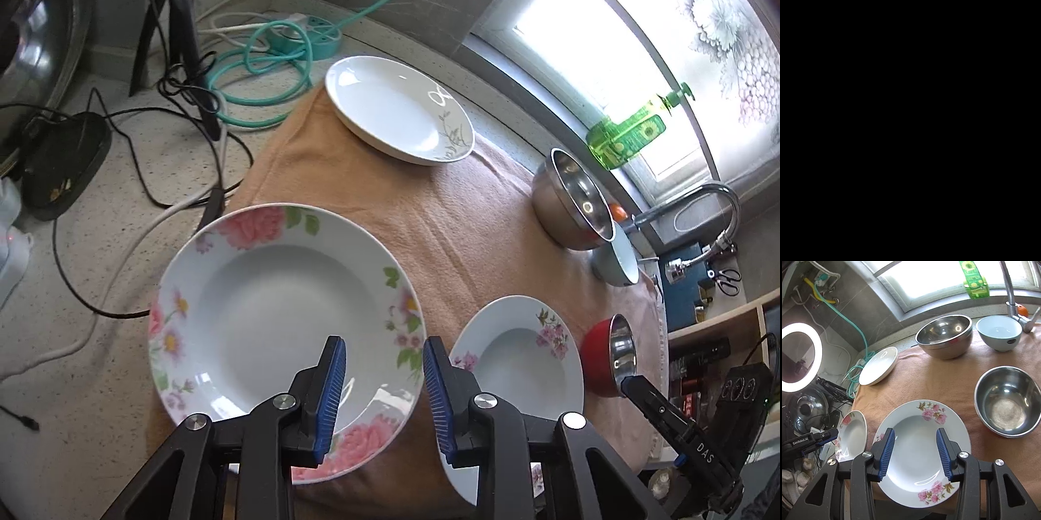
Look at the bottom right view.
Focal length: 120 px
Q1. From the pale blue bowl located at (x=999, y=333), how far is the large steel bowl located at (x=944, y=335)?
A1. 147 mm

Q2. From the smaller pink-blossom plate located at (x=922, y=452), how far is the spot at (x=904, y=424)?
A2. 70 mm

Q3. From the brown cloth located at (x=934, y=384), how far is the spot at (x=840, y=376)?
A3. 551 mm

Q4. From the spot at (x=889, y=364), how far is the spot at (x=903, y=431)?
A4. 265 mm

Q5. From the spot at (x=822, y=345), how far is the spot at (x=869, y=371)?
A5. 356 mm

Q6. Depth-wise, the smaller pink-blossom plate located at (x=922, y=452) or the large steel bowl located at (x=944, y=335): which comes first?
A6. the smaller pink-blossom plate

